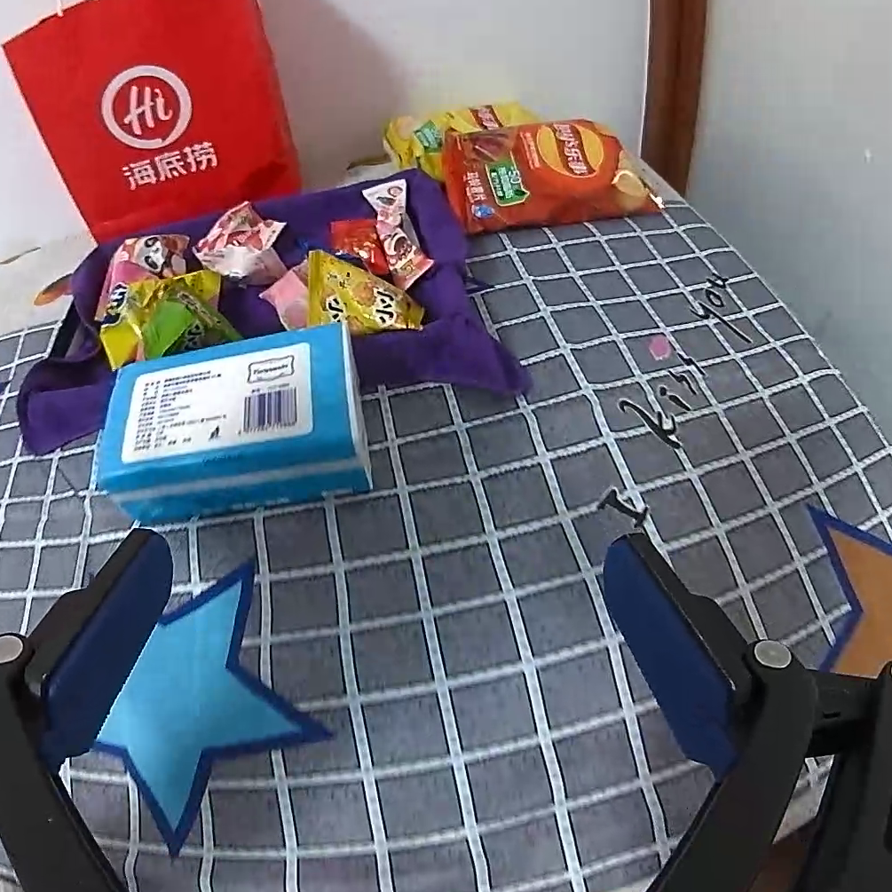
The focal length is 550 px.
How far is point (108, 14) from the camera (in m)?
0.34
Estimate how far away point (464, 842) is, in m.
0.18
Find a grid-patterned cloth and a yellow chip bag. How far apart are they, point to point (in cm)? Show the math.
Grid-patterned cloth: at (503, 770), depth ≈ 20.3 cm
Yellow chip bag: at (345, 294), depth ≈ 36.0 cm
Difference across the image ≈ 25.2 cm
Depth difference = 36.0 − 20.3 = 15.7 cm
Distance = √(difference across the image² + depth difference²) = √(25.2² + 15.7²) = 29.7 cm
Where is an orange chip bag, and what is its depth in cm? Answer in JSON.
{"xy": [567, 169], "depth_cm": 44.2}
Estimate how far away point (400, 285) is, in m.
0.42
